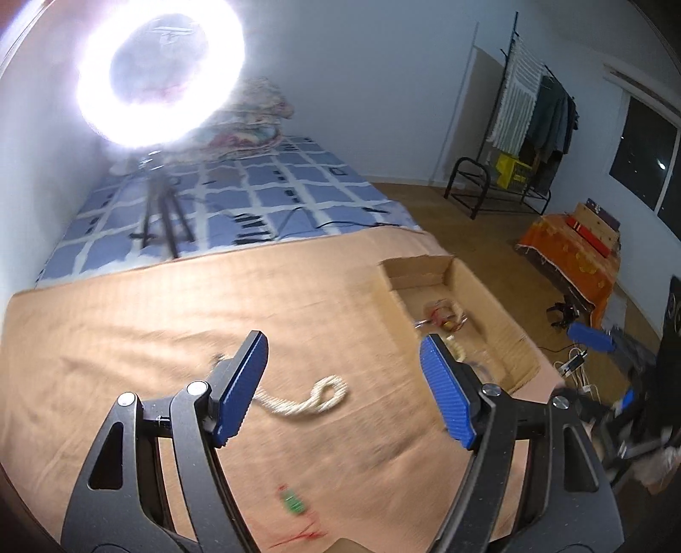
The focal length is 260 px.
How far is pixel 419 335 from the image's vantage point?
29.5cm

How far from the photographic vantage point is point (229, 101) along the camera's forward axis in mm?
700

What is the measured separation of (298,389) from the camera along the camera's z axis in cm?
27.9

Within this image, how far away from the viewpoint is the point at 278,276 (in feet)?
1.362

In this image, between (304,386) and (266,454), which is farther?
(304,386)

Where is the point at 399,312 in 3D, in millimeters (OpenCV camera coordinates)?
(75, 56, 330)

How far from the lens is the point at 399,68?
51.47 inches

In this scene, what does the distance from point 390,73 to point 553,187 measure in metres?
2.266

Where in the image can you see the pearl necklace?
[299, 408]

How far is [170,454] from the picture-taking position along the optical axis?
0.176 m

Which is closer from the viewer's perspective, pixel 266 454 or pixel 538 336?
pixel 266 454

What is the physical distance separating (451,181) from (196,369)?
2001 mm

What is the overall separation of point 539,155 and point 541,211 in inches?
42.70

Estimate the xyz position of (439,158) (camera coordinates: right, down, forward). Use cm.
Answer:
(80.5, -91.4, 192.6)

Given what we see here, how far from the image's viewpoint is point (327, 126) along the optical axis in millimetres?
1430

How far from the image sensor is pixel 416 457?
229mm

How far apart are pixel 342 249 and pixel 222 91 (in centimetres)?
72.1

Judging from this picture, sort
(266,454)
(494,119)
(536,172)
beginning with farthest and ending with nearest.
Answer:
1. (536,172)
2. (494,119)
3. (266,454)
